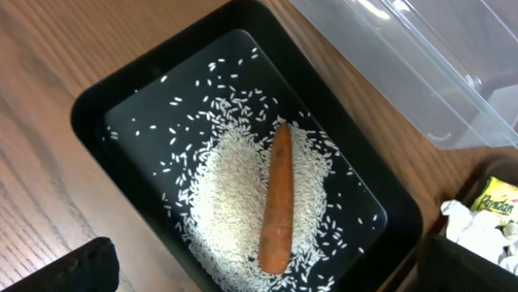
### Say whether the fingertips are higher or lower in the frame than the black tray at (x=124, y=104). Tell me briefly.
In the frame, the fingertips appear lower than the black tray at (x=124, y=104).

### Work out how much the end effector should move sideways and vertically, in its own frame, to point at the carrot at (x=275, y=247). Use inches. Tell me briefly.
Move 0.3 in right and 5.1 in down.

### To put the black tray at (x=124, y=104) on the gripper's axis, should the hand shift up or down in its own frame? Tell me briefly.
Move down.

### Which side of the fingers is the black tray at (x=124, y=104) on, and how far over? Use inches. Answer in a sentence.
In the left-right direction, the black tray at (x=124, y=104) is displaced from the claw by 4.7 in left.

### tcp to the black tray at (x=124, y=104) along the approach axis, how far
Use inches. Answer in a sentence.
Only counting the approach direction, the black tray at (x=124, y=104) is forward of the fingertip plane by 7.7 in.

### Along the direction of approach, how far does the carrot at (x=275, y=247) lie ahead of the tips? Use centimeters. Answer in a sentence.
Projected onto the approach axis, the distance from the fingertips to the carrot at (x=275, y=247) comes to 13.4 cm.

